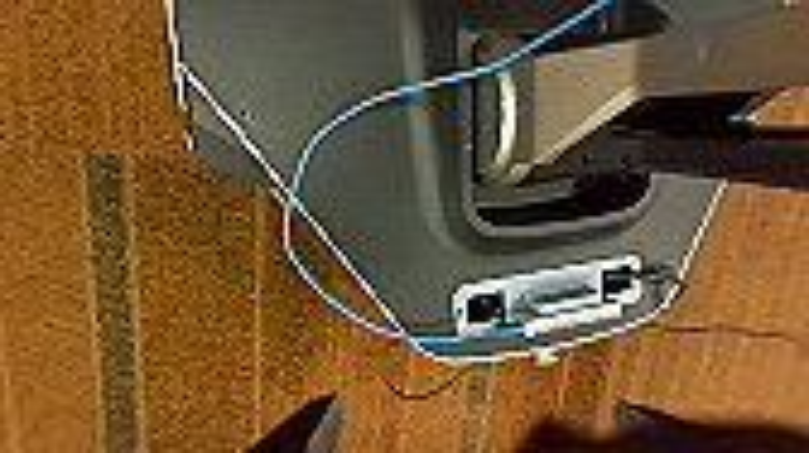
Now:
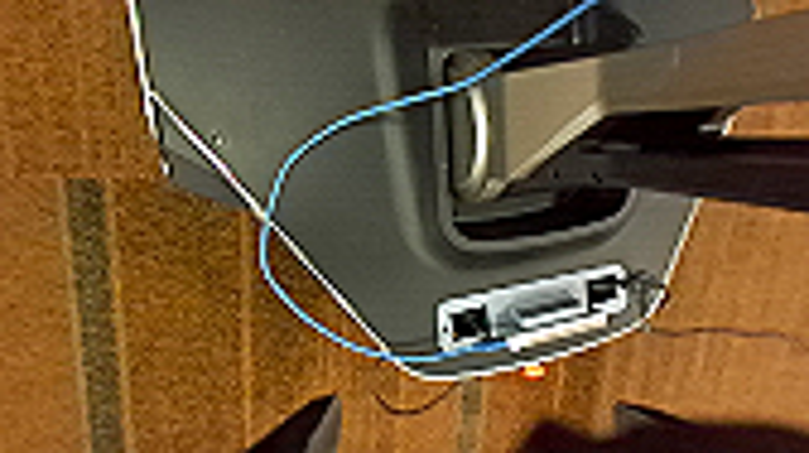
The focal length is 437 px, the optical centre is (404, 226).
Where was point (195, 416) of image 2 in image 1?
[204, 393]
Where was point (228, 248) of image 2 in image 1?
[243, 228]
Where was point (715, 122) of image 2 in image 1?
[743, 113]
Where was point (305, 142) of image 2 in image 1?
[329, 122]
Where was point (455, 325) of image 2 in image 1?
[469, 310]
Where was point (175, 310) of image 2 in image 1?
[189, 288]
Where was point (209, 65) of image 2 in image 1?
[239, 40]
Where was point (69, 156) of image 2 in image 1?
[91, 132]
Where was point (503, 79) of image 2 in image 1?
[535, 61]
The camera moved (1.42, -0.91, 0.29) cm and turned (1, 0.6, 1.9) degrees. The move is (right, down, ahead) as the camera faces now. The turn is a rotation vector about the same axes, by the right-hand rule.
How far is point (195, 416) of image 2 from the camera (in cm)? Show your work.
In image 1: (204, 393)
Lens distortion: small
Without the rotation = (204, 393) rotated by (-1, -0.6, -1.9) degrees = (203, 409)
Disparity in x = 203 - 195 = 8 px, too small to triangulate
Depth by eye: about 68.9 cm
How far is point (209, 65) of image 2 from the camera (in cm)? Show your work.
In image 1: (239, 40)
Lens distortion: small
Without the rotation = (239, 40) rotated by (-1, -0.6, -1.9) degrees = (229, 54)
Disparity in x = 229 - 209 = 20 px
Pixels from centre = 229 - 404 = -175 px
Depth = (focal length * move right - pixels from centre * move ahead) / disparity = (437 * 1.42 - (-175) * 0.29) / 20 = (620.54 - (-50.75)) / 20 = 671.29 / 20 = 33.6 cm
